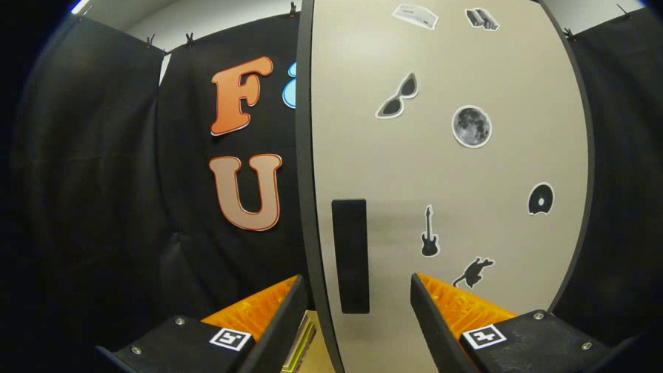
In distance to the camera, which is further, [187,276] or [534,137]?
[187,276]

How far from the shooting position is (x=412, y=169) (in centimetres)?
21.3

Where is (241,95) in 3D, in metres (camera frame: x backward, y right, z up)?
(-0.774, -0.331, 0.368)

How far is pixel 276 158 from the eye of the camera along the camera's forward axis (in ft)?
2.46

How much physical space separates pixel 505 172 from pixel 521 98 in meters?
0.10

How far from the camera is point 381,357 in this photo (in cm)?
25.3

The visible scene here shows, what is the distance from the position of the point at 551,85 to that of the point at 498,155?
5.50 inches

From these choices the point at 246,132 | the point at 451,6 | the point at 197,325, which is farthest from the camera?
the point at 246,132

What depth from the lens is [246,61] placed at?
77.5 centimetres

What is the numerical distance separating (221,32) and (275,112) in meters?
0.63

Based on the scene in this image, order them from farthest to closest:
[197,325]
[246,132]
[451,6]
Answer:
[246,132], [451,6], [197,325]

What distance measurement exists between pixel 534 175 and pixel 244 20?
4.008ft

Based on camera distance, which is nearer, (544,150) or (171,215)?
(544,150)

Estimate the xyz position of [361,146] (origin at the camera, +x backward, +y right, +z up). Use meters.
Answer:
(-0.217, 0.027, 0.041)

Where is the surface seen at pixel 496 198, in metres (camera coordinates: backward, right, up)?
(-0.203, 0.164, -0.016)

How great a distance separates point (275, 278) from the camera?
2.697ft

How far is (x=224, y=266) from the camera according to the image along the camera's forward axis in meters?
0.85

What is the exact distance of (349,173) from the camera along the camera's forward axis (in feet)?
0.73

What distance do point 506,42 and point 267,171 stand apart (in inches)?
28.55

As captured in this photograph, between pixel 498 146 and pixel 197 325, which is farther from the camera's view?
pixel 498 146

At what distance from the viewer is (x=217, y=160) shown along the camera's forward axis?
80.5 cm

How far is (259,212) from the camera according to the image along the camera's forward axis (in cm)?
79.0

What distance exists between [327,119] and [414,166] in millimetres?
95
